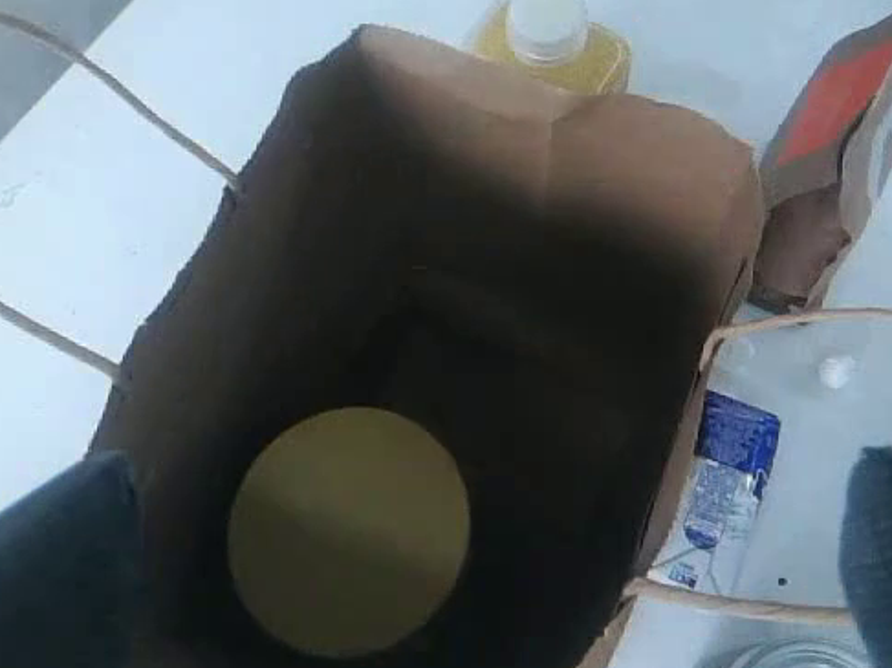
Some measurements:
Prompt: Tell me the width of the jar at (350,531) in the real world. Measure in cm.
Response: Close to 9.2 centimetres.

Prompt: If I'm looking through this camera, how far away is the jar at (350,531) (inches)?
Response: The camera is 13.4 inches from the jar at (350,531).

